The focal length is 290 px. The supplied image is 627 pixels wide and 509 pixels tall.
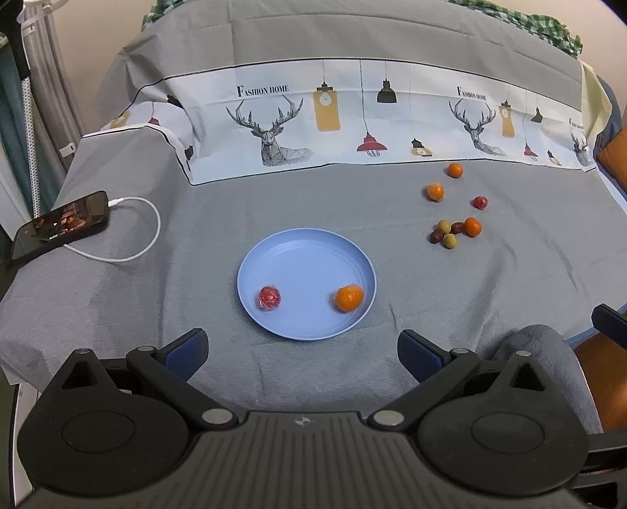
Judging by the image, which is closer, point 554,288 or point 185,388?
point 185,388

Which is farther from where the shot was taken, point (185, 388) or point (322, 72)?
point (322, 72)

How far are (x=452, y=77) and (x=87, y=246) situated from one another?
92.7cm

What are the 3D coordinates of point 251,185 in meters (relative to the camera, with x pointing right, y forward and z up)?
(-0.114, 0.602, 0.163)

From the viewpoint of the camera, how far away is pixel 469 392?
8.0cm

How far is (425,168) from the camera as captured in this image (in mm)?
641

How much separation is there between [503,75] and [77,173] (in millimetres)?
1146

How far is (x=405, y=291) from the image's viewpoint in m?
0.424

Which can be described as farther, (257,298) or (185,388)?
(257,298)

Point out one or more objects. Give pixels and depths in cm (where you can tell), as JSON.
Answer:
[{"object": "blue plate", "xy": [298, 259], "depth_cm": 46.1}, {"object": "white cable", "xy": [159, 226]}, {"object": "printed cloth", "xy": [353, 125], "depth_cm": 68.8}, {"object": "phone", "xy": [59, 224], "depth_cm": 27.8}, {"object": "red fruit", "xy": [269, 298], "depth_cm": 39.3}, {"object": "orange", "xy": [348, 296], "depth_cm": 39.0}]

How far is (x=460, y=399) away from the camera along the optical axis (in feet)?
0.202

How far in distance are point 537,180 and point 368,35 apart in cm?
63.0

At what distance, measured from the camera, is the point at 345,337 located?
1.241 ft

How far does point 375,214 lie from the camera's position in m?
0.539

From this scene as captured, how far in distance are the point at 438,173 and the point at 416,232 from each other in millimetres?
235

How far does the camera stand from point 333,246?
467mm

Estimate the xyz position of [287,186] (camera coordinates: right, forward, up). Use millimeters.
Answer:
(-37, 595, 156)

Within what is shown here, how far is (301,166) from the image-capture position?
642mm
